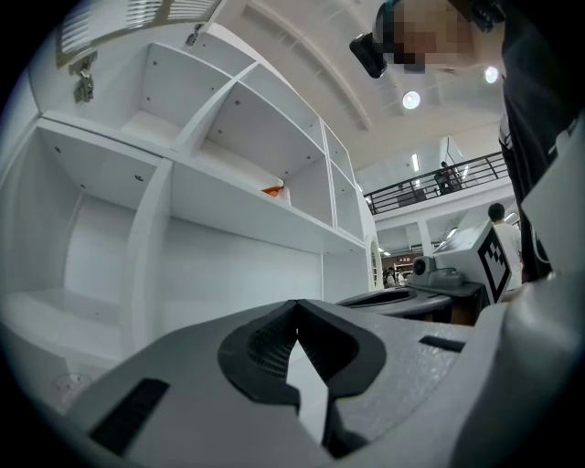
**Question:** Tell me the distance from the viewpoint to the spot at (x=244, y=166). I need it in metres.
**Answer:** 0.499 metres

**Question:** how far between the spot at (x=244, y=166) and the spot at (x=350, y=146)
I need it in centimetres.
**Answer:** 472.3 centimetres

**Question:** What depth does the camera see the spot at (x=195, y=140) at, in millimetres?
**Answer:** 219 millimetres

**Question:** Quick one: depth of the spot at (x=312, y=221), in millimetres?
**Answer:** 321 millimetres

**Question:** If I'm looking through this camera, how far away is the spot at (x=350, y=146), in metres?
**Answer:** 3.891 metres

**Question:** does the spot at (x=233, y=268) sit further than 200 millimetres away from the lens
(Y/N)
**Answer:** Y

